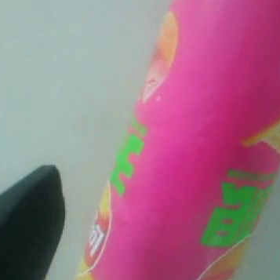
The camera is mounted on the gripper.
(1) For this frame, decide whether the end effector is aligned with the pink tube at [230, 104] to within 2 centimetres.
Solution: no
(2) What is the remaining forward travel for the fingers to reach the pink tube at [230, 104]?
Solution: 0.9 centimetres
